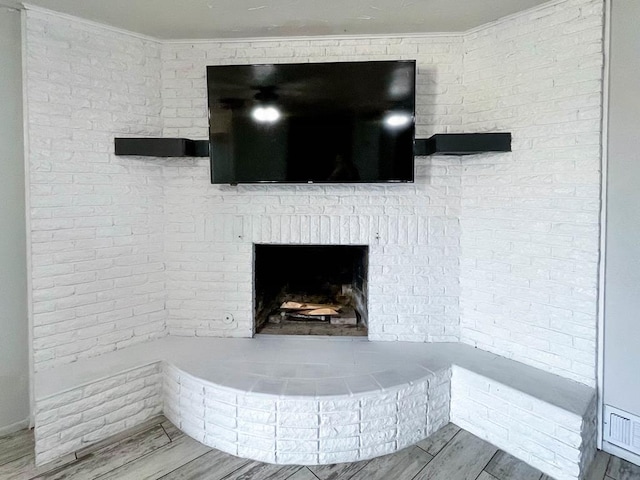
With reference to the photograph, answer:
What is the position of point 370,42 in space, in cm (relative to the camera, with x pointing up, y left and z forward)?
(134, -34, 230)

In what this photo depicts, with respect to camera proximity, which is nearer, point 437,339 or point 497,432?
point 497,432

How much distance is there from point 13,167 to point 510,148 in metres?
2.95

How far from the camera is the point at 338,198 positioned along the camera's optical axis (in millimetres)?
2375

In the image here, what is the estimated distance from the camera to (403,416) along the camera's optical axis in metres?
1.89

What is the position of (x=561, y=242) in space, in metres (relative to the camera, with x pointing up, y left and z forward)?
(-0.01, -1.38, 1.95)

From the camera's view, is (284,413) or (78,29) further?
(78,29)

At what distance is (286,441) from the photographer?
179 centimetres

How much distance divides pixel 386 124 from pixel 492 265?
1.15 metres

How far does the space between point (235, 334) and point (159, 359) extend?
1.70ft

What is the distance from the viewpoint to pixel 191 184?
2441 millimetres

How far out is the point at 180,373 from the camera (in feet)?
6.63

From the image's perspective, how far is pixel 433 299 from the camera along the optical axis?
2.37m

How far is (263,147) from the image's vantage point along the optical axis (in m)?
2.21

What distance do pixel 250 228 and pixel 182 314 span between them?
814 millimetres

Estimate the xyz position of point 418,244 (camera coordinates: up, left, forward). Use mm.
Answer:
(-31, -684, 2359)

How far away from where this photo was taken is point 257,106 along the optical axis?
2189mm

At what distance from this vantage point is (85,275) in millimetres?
2168

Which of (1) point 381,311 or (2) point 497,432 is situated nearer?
(2) point 497,432

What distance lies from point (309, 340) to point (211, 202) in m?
1.22

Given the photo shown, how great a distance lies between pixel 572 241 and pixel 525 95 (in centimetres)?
91
